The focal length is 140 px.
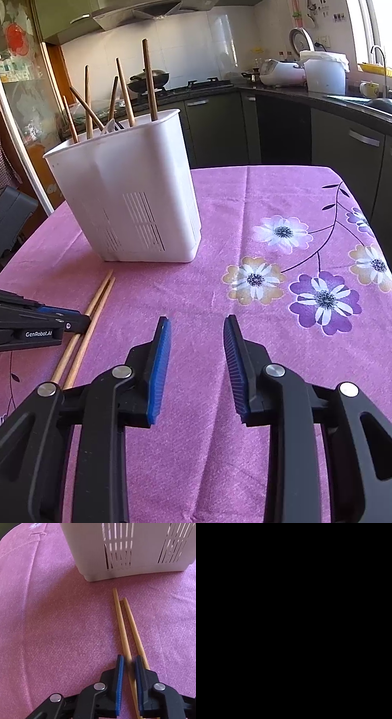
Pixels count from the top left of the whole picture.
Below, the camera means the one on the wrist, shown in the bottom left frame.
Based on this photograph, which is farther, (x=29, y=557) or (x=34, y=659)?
(x=29, y=557)

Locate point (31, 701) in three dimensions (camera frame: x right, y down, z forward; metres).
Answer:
(-0.080, 0.087, 0.126)

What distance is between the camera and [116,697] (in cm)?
7.0

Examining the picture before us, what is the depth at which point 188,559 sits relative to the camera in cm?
12.1

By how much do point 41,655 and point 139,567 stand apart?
140 millimetres

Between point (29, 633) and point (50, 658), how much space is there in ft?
0.138

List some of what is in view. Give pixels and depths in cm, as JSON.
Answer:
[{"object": "white holder", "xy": [141, 528], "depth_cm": 8.7}]

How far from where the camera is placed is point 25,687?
132mm

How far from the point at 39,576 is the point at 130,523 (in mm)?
139

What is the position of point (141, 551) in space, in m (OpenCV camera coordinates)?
(0.037, -0.064, 0.113)

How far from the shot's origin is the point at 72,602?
0.153 meters

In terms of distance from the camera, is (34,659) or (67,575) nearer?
(34,659)

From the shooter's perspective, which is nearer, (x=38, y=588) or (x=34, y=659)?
(x=34, y=659)

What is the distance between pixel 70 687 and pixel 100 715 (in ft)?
0.223

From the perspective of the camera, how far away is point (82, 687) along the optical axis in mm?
123

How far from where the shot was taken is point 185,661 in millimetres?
113

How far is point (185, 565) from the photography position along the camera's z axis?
13.1cm

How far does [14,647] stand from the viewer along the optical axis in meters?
0.149
